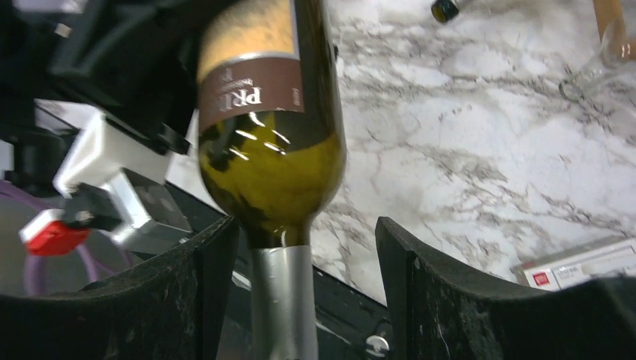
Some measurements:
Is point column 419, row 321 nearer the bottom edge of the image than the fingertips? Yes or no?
Yes.

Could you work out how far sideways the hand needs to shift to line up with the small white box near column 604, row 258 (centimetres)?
30 right

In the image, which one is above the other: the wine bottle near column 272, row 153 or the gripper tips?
The wine bottle near column 272, row 153.

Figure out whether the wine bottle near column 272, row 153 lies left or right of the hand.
left

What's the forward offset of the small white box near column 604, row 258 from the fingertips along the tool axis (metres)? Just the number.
0.07

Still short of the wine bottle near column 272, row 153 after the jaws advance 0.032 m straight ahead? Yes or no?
No.

